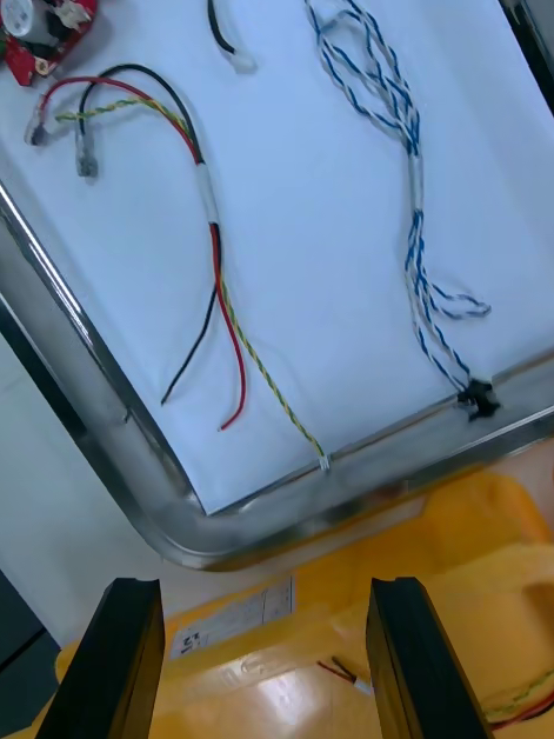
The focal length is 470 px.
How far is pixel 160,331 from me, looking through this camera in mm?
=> The distance between the camera and pixel 160,331 comes out to 218 mm.
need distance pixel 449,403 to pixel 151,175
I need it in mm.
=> Pixel 449,403 and pixel 151,175 sit about 164 mm from each other.
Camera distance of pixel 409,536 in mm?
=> The camera sees pixel 409,536 at a depth of 211 mm.
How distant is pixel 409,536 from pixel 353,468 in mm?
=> Going straight from pixel 353,468 to pixel 409,536 covers 41 mm.
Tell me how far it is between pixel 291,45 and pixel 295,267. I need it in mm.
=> Going straight from pixel 291,45 to pixel 295,267 covers 86 mm.
